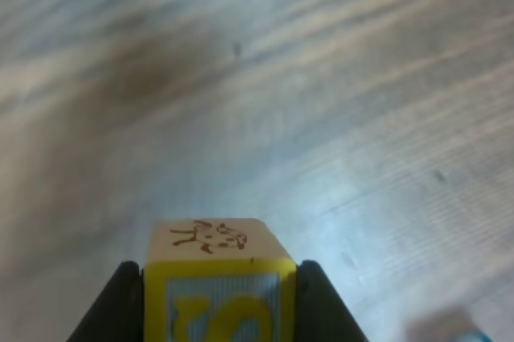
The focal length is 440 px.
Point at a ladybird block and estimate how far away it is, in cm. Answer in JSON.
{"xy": [220, 265], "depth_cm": 8.1}
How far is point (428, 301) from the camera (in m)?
0.205
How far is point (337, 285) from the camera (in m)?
0.199
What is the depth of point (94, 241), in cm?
18.4
